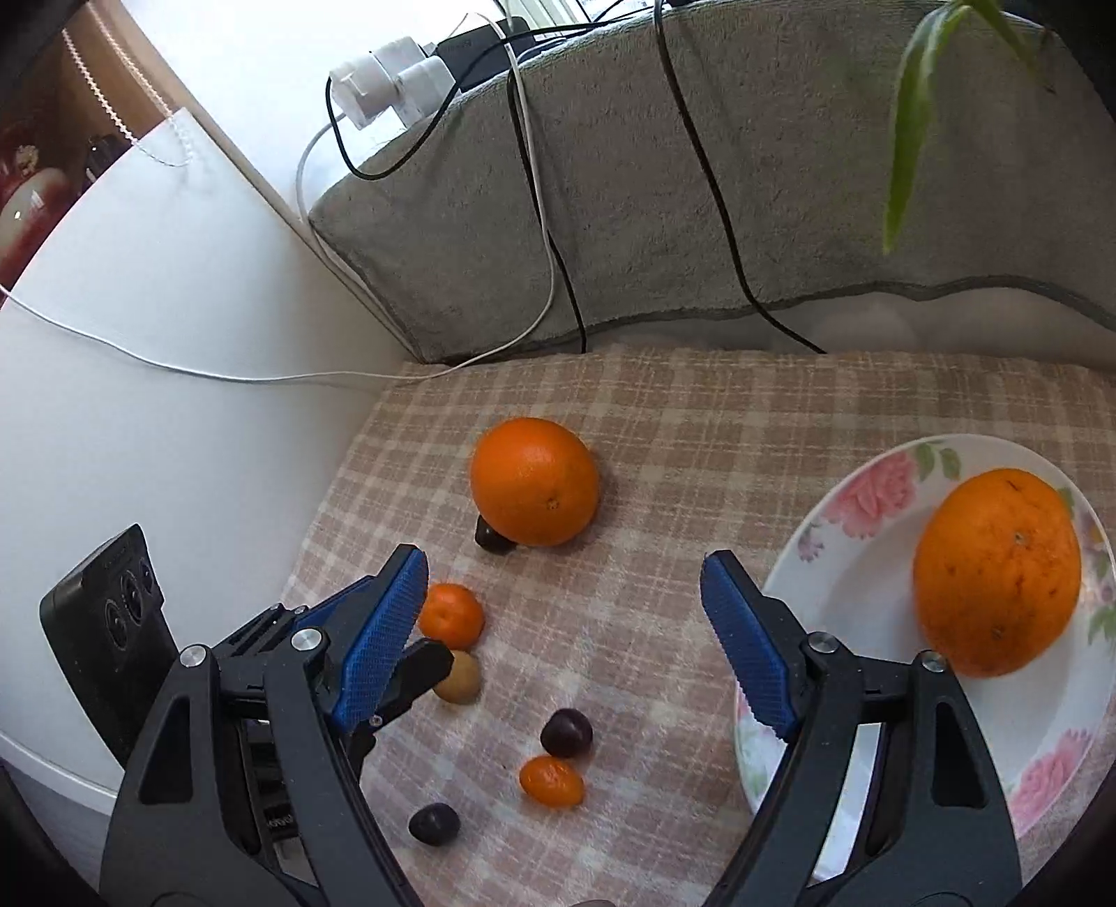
What's the distance from my viewpoint to the floral white plate in cm? A rough figure will do. Write numbers in words.
=> Thirteen centimetres
How much jaw opening does the large orange seen at [532, 474] require in cm? A rough figure will do. Write numbers in words.
=> Six centimetres
What depth would a depth sensor at the camera report for the large orange seen at [532, 474] in cm? A rough figure will do. Write numbers in words.
=> Twenty centimetres
Between the large orange seen at [532, 474] and the floral white plate seen at [842, 571], what's the distance in cm? A rough figure will do. Write numbers in words.
=> Fourteen centimetres
